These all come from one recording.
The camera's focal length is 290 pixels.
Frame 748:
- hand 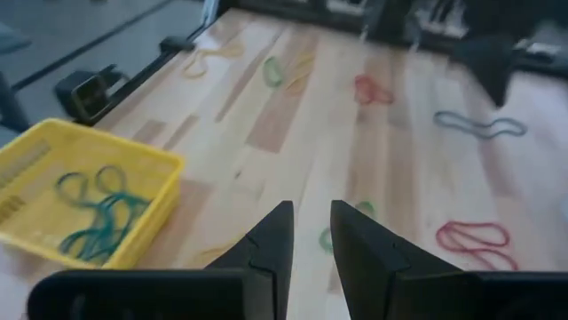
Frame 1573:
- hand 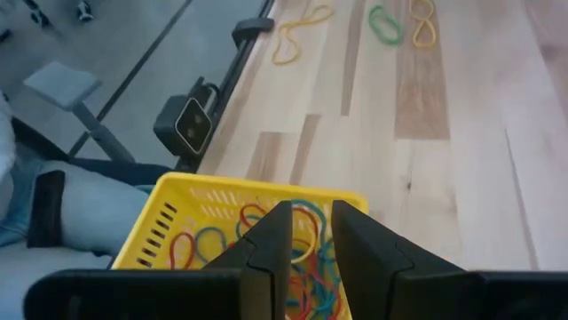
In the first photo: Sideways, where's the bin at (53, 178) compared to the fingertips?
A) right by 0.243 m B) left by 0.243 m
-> B) left by 0.243 m
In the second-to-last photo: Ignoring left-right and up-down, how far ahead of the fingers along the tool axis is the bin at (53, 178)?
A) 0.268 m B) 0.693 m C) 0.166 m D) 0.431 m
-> C) 0.166 m
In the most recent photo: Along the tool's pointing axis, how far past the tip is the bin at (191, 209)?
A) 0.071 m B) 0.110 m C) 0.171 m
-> B) 0.110 m
